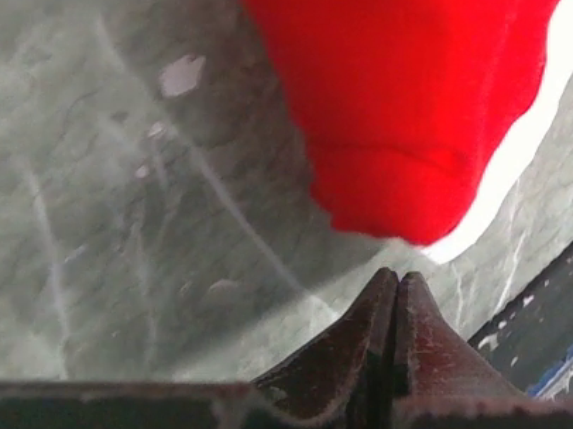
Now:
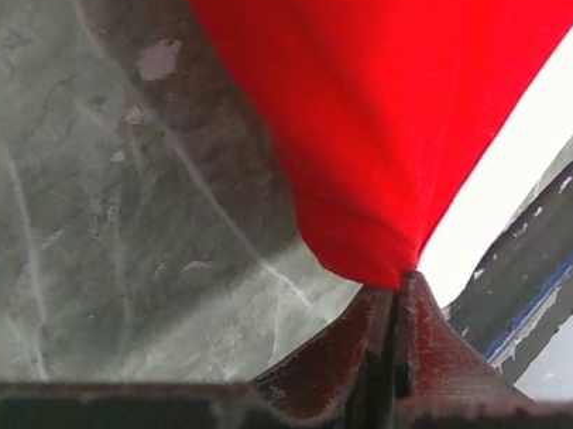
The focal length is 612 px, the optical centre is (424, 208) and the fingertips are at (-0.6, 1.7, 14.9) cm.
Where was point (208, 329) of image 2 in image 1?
[237, 350]
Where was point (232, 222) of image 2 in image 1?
[261, 240]
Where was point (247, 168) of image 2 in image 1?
[276, 186]
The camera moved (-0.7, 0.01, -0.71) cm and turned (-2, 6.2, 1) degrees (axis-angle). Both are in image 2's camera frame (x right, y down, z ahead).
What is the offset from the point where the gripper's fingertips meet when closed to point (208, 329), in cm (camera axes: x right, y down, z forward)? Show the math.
In image 1: (237, 350)
Lens distortion: small
Corrected for the turn = (237, 350) rotated by (2, -6.2, -1) degrees = (166, 337)
Parallax in x = 166 - 208 = -42 px
Pixels from centre = 166 - 424 = -258 px
Depth = (focal length · move right - pixels from centre · move ahead) / parallax = (612 · (-0.7) - (-258) · (-0.71)) / (-42) = (-428.4 - 183.18) / (-42) = -611.58 / (-42) = 14.6 cm
Right of the camera = (x - centre x) · depth / focal length = (208 - 424) · 14.6 / 612 = -5.2 cm
Down from the camera = (y - centre y) · depth / focal length = (329 - 208) · 14.6 / 612 = 2.9 cm
From the fingertips = (right, down, depth) - fingertips = (-5.2, 2.9, 14.6) - (-0.6, 1.7, 14.9) = (-4.6, 1.2, -0.3) cm
Between the fingers? maybe
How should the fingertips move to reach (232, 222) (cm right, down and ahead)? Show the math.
In image 1: (261, 240)
Lens distortion: small
Corrected for the turn = (261, 240) rotated by (2, -6.2, -1) degrees = (188, 223)
Parallax in x = 188 - 232 = -44 px
Pixels from centre = 188 - 424 = -236 px
Depth = (focal length · move right - pixels from centre · move ahead) / parallax = (612 · (-0.7) - (-236) · (-0.71)) / (-44) = (-428.4 - 167.56) / (-44) = -595.96 / (-44) = 13.5 cm
Right of the camera = (x - centre x) · depth / focal length = (232 - 424) · 13.5 / 612 = -4.2 cm
Down from the camera = (y - centre y) · depth / focal length = (222 - 208) · 13.5 / 612 = 0.3 cm
From the fingertips = (right, down, depth) - fingertips = (-4.2, 0.3, 13.5) - (-0.6, 1.7, 14.9) = (-3.6, -1.4, -1.4) cm
Between the fingers? no
